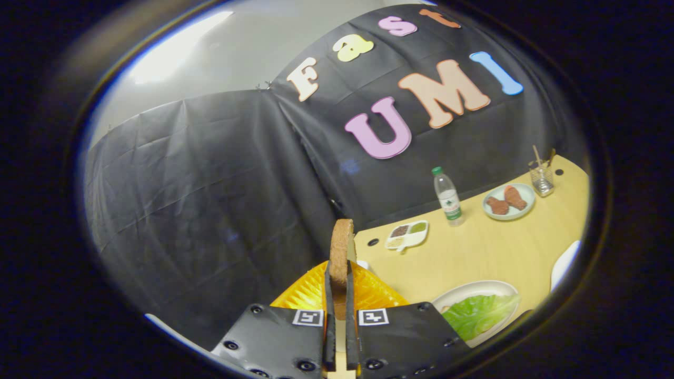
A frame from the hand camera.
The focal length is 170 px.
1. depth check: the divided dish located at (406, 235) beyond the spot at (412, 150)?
no
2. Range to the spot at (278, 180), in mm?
Somewhere near 920 mm.
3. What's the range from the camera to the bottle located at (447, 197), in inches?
19.9 in from the camera.
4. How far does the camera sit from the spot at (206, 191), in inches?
Looks like 23.5 in.
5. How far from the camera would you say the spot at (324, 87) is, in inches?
Around 34.8 in.
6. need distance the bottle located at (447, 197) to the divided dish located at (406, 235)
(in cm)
Looks like 23.8 cm.
